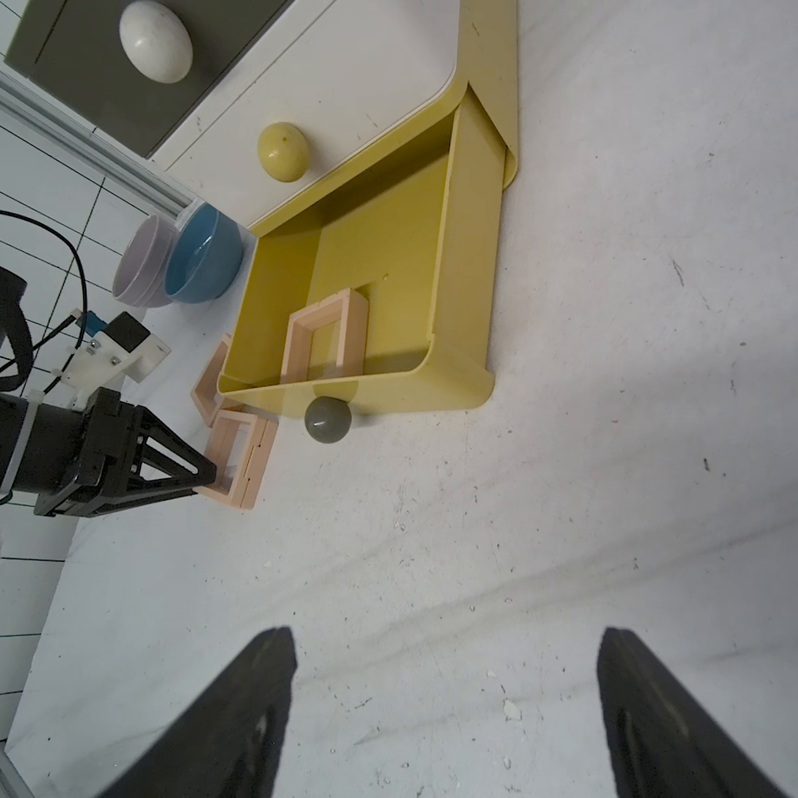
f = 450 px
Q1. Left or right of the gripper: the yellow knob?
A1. left

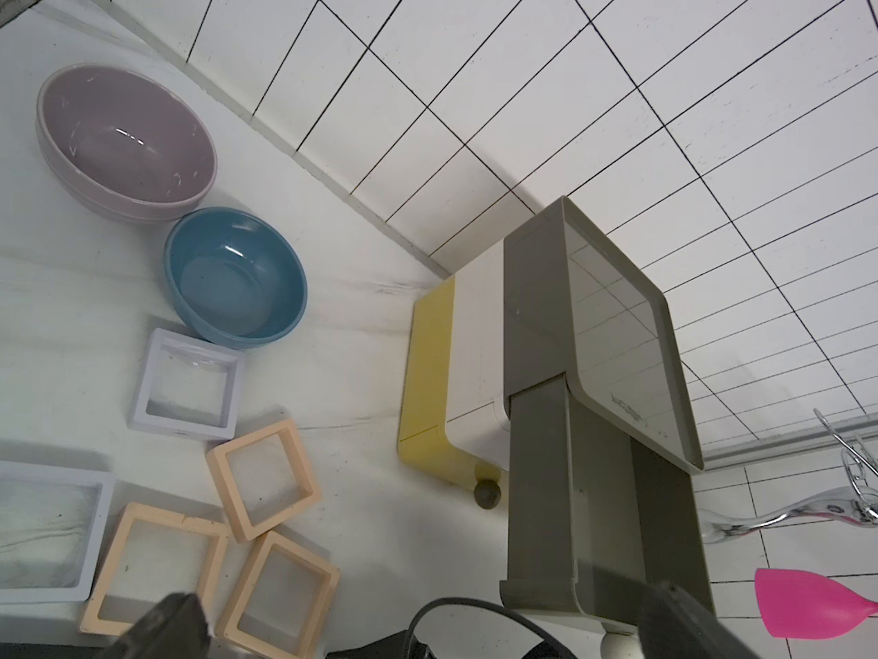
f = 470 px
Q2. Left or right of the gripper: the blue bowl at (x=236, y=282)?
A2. left

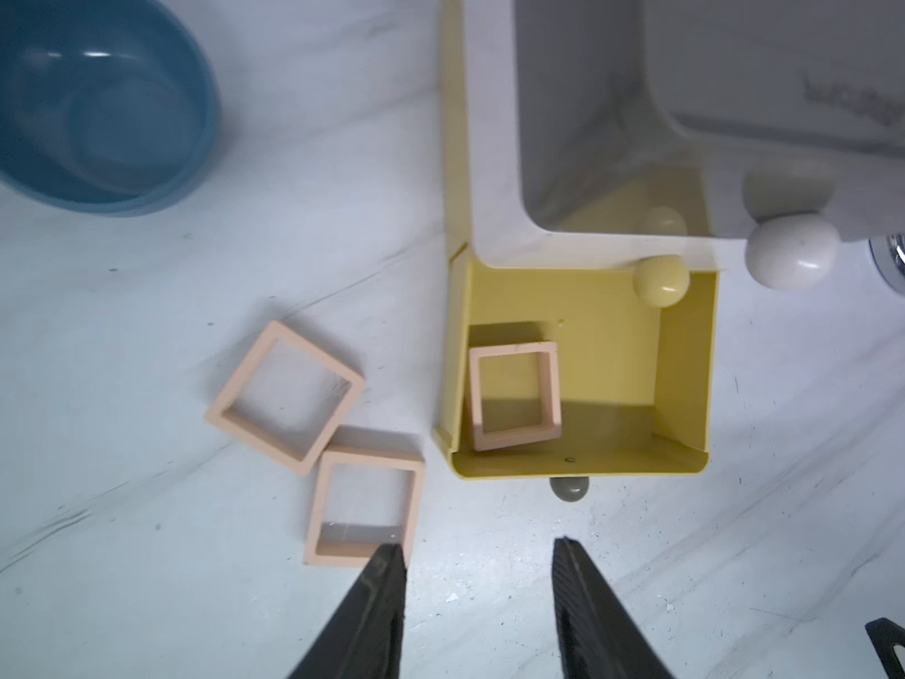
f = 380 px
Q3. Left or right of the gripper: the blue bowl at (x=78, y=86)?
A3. left

